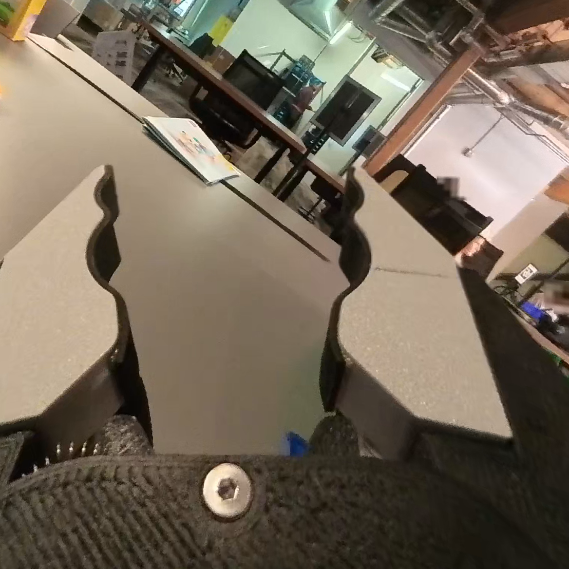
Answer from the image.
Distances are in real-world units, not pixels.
The direct distance between the spot at pixel (171, 416) and the spot at pixel (476, 14) works out to 5.398m.
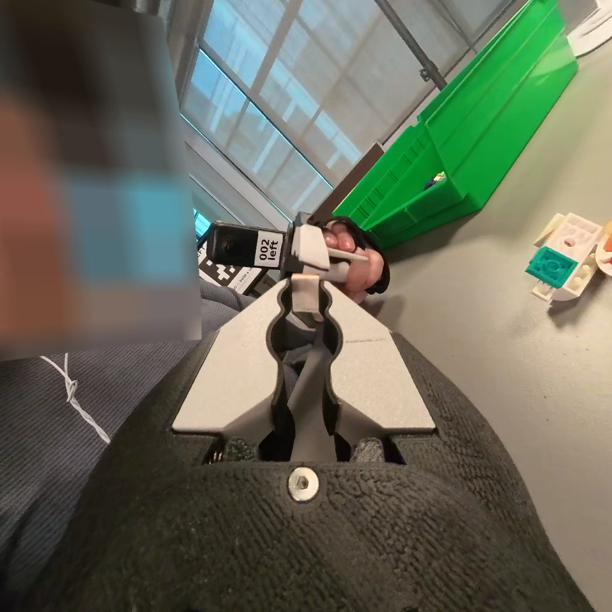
The direct distance between the spot at pixel (18, 458) and the spot at pixel (213, 98) works out to 3.719m.
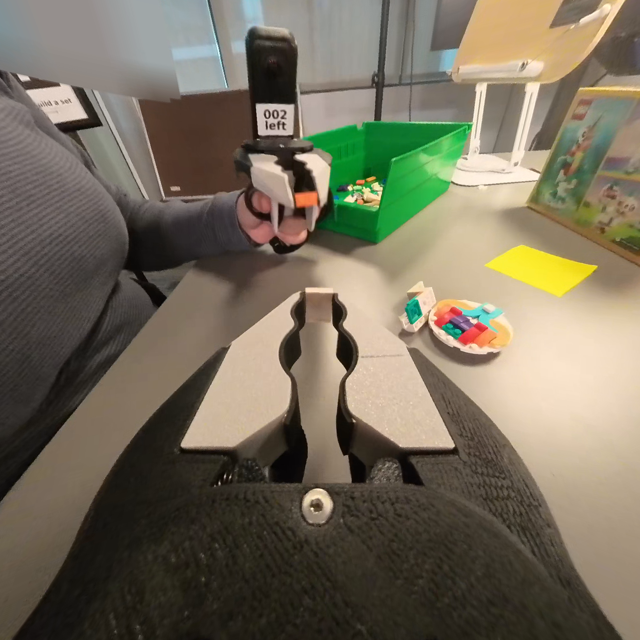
The direct distance between the spot at pixel (314, 30) and the spot at pixel (325, 459) works out to 3.105m.
